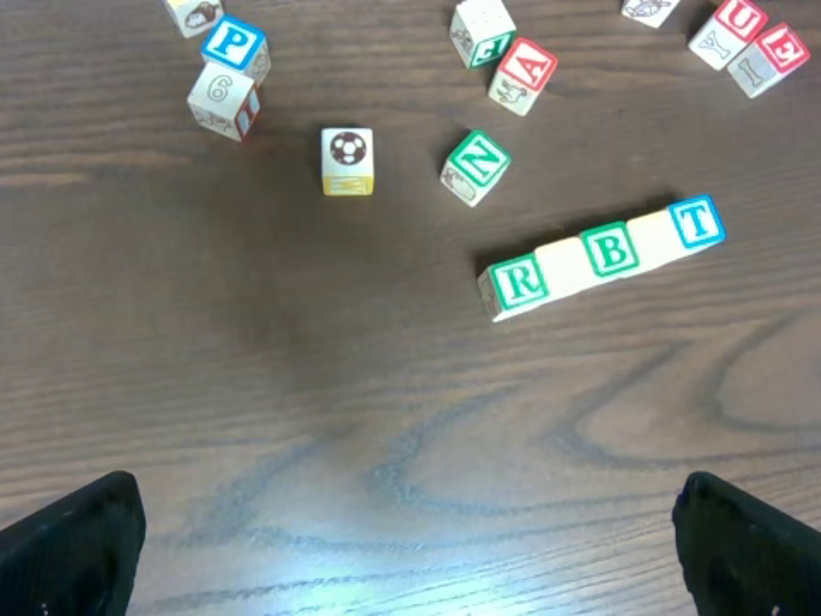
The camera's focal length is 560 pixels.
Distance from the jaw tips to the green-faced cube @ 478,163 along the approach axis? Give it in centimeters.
Approximately 26.5 cm.
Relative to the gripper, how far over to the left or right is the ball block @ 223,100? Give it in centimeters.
Left 10.6 cm.
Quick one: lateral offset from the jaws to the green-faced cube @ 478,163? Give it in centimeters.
Right 4.3 cm.
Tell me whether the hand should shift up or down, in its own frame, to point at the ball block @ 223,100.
Up.
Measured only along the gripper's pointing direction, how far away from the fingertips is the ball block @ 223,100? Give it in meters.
Approximately 0.273 m.
